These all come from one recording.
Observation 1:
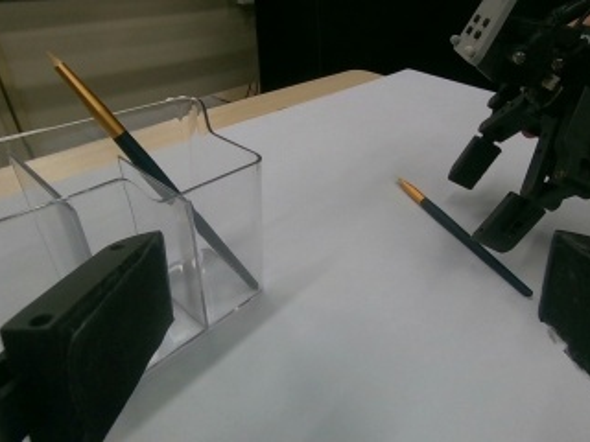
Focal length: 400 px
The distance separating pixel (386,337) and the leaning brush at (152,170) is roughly 143 millimetres.
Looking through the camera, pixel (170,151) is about 215 millimetres away.
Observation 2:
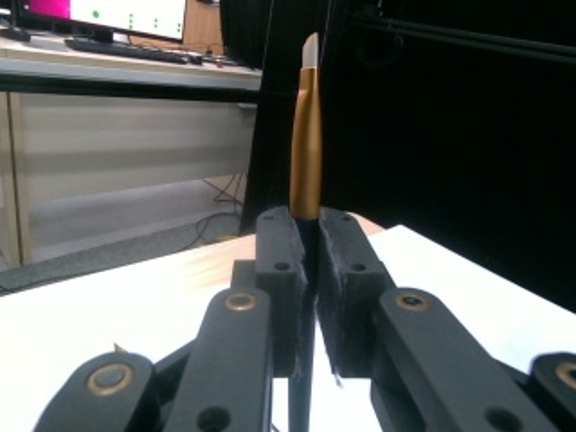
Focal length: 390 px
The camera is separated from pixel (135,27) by 1611 millimetres.
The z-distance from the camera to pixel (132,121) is 1425 millimetres.
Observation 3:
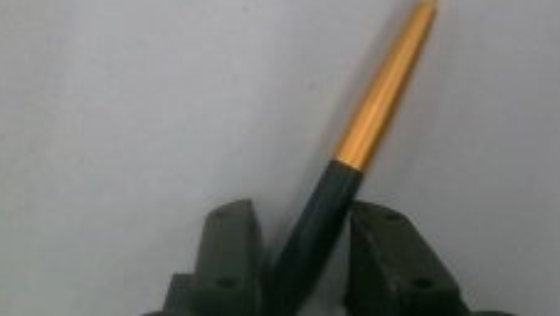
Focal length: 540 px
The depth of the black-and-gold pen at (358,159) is 105 millimetres.
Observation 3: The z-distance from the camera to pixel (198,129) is 106 millimetres.
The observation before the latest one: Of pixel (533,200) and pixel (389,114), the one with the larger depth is pixel (389,114).
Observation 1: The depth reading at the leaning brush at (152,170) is 187 millimetres.
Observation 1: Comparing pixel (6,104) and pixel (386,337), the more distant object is pixel (6,104).
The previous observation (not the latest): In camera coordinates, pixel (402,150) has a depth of 1458 millimetres.
